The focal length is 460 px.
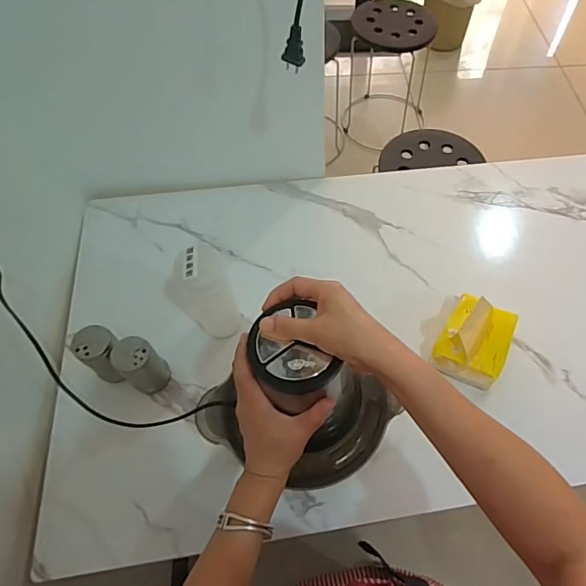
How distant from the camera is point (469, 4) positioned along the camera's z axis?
76.35 inches

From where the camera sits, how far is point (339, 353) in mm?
365

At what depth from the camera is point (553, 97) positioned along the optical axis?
192.8 cm

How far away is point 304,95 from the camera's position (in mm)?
726

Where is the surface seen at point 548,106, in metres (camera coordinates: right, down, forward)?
(1.108, -0.805, 1.860)

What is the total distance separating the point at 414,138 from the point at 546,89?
3.770 feet

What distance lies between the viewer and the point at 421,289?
0.73 metres

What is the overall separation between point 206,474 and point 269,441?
0.25 m

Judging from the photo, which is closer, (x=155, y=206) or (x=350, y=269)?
(x=350, y=269)

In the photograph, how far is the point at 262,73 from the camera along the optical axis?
2.275 feet

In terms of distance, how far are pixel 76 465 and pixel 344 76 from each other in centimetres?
156.9

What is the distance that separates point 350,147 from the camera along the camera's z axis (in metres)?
1.87

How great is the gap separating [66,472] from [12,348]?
0.563 ft

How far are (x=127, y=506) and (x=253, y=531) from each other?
277 mm

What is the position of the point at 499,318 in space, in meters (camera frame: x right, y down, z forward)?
(0.305, 0.037, 0.638)

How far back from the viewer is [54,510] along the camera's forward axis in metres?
0.62

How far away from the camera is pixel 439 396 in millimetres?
343

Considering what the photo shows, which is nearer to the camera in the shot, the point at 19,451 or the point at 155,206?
the point at 19,451

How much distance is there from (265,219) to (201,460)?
0.41 meters

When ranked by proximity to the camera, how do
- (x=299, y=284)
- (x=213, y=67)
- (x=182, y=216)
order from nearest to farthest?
(x=299, y=284) < (x=213, y=67) < (x=182, y=216)

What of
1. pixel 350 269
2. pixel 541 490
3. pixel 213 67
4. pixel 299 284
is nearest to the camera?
pixel 541 490

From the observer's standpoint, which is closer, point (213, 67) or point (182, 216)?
point (213, 67)

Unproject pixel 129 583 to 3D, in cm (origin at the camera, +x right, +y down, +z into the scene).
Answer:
(-19.3, 35.6, 59.4)
